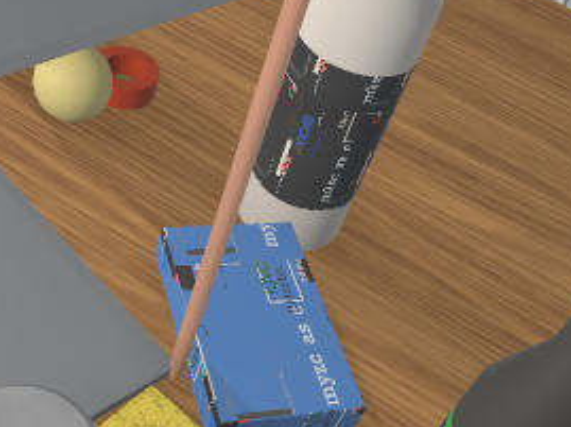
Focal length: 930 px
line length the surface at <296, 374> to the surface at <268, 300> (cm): 5.5
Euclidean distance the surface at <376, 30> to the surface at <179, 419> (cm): 23.6
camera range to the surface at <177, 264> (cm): 56.5
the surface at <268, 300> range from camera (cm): 56.5
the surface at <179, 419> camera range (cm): 48.9
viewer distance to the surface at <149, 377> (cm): 52.6
